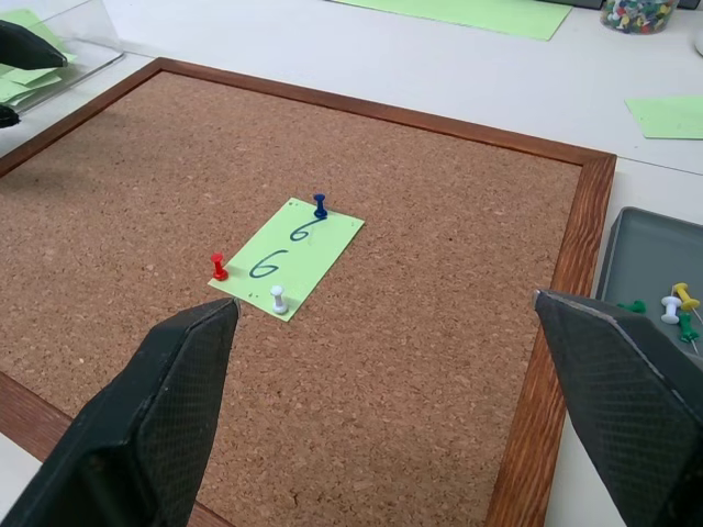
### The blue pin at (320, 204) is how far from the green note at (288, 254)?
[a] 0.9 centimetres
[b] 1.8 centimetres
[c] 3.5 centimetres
c

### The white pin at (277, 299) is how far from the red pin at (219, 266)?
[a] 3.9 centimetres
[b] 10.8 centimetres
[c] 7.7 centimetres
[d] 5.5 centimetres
a

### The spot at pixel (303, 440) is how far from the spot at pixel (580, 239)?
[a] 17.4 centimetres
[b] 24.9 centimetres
a

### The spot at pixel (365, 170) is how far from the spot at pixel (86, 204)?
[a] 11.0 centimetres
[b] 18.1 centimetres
b

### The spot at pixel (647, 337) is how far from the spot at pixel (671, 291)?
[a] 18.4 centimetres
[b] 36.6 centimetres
a

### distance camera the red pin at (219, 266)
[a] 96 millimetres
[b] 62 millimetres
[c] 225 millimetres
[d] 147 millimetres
c

